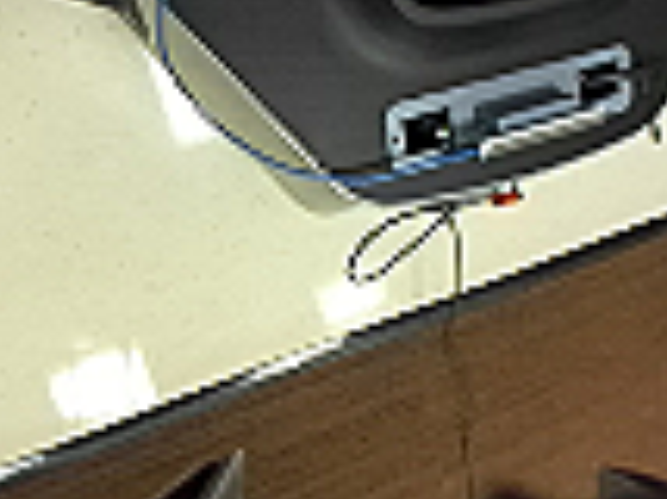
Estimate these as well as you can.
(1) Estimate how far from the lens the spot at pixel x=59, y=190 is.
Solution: About 68.5 centimeters.
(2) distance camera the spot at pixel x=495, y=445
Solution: About 115.4 centimeters.
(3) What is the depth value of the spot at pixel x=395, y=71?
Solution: About 40.4 centimeters.
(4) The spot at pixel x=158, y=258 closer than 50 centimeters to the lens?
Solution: No.
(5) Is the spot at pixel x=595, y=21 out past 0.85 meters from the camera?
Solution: No.
